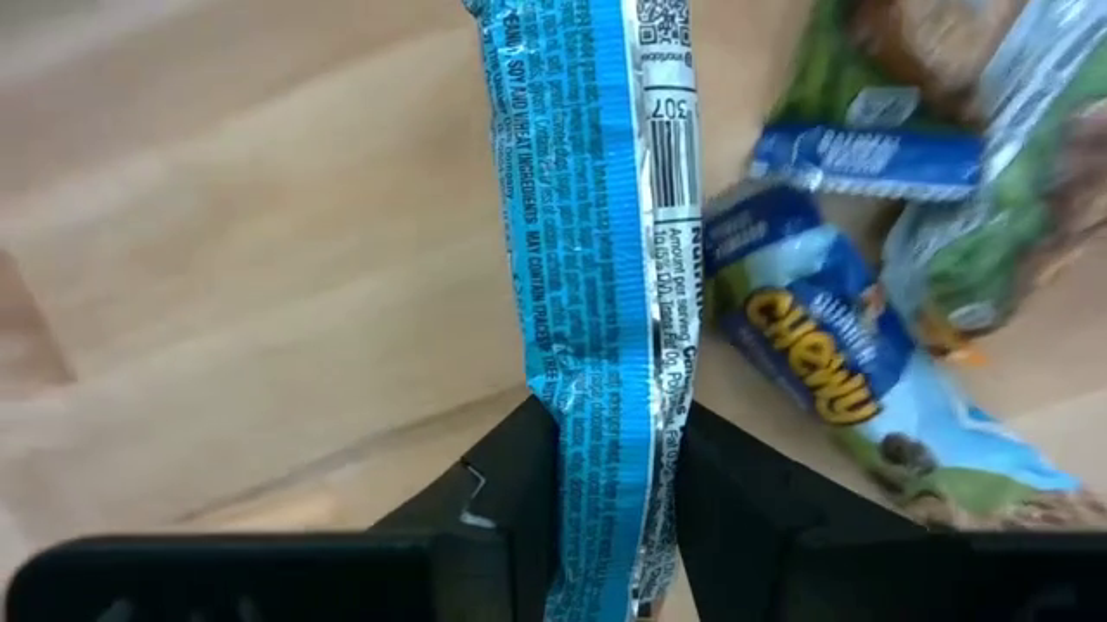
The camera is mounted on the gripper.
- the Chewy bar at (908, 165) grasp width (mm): 13
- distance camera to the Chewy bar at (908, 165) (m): 0.110
